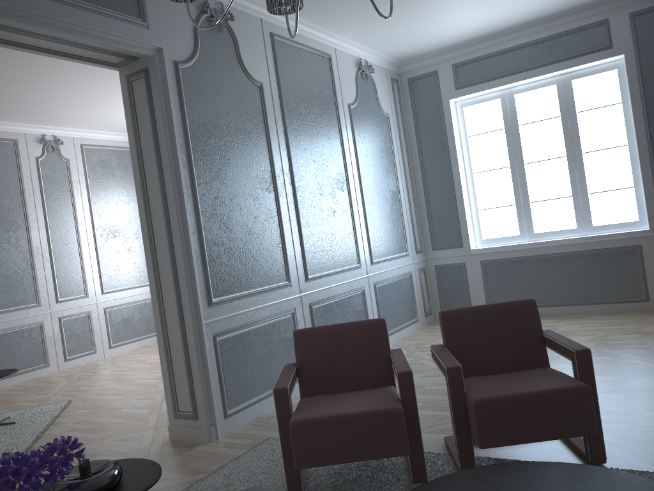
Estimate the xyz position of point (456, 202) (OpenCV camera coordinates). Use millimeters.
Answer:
(1331, -342, 5828)

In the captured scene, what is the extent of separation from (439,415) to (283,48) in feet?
9.21

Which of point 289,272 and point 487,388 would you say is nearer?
point 487,388

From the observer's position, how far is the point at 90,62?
122 inches

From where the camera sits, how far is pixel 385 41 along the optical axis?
5.20 meters

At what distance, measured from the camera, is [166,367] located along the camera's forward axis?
10.9 ft

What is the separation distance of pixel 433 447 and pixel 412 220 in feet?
11.2

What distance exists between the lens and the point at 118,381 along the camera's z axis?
520 cm

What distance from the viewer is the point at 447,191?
587cm

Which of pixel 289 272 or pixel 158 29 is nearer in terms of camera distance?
pixel 158 29

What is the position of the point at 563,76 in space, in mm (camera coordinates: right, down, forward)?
(2242, -1507, 5366)

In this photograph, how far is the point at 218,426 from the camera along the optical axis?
321 centimetres

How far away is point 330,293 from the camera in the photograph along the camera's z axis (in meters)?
4.38

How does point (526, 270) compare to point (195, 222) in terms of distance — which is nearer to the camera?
point (195, 222)

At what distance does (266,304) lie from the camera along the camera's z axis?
146 inches

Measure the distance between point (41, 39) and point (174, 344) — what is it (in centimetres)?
173

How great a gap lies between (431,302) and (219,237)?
3222 millimetres

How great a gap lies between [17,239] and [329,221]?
3.69 meters

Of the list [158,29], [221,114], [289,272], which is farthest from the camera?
[289,272]

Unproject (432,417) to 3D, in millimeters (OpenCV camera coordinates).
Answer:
(566, 981, 3053)

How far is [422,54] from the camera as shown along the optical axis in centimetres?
578

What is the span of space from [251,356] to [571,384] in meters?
1.98

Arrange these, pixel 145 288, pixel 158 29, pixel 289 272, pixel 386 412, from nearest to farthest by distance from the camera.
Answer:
1. pixel 386 412
2. pixel 158 29
3. pixel 289 272
4. pixel 145 288
